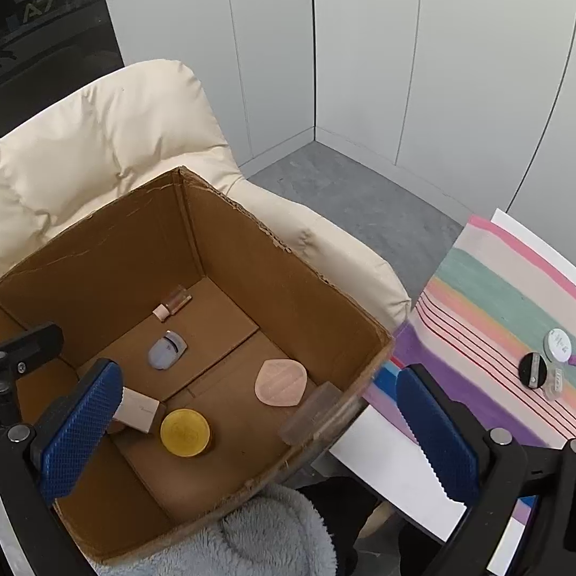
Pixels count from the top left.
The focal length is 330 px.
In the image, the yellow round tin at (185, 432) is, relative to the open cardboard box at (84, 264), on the right.
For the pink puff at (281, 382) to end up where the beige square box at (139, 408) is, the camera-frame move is 172 millimetres left, 20 millimetres down and 57 millimetres back.
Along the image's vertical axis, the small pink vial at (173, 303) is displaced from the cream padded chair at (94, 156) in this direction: down.
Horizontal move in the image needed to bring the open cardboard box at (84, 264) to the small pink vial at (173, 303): right.
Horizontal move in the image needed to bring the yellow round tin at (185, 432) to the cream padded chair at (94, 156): left.
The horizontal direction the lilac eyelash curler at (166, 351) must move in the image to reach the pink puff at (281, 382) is right.
